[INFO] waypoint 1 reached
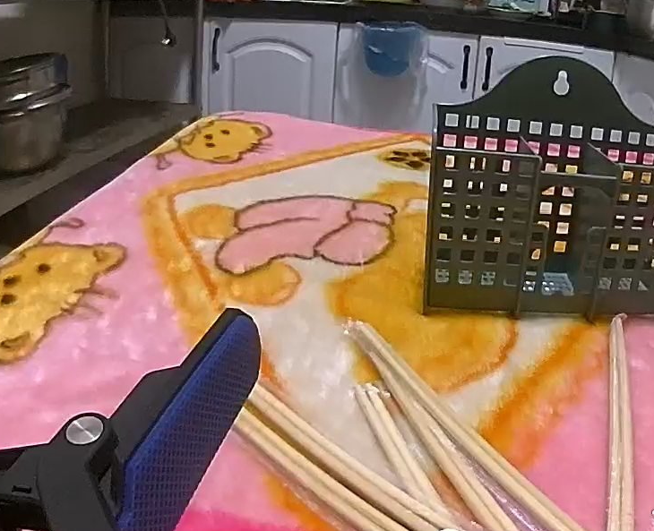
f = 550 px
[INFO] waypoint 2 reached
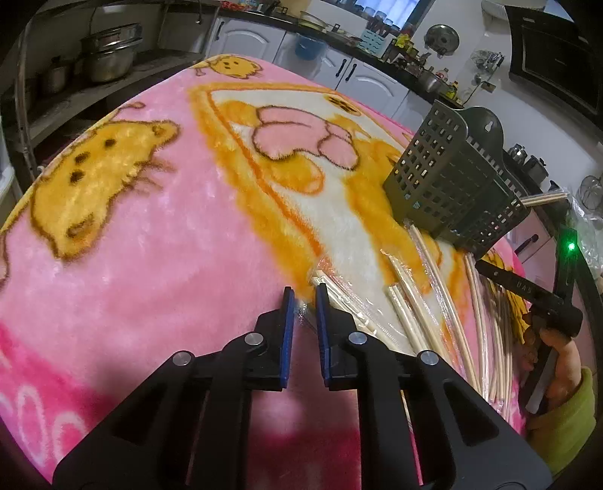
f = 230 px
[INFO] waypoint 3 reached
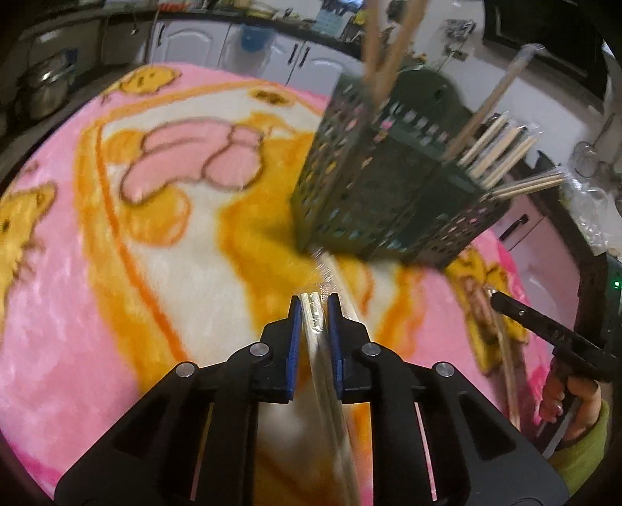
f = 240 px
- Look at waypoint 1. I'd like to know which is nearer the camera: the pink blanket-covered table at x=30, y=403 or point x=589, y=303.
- The pink blanket-covered table at x=30, y=403.
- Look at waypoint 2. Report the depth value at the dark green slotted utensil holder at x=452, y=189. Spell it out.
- One hundred eighty-three millimetres.
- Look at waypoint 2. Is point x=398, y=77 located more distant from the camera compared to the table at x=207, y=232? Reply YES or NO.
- YES.
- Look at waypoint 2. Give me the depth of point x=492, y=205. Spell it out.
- One hundred ninety-one millimetres.
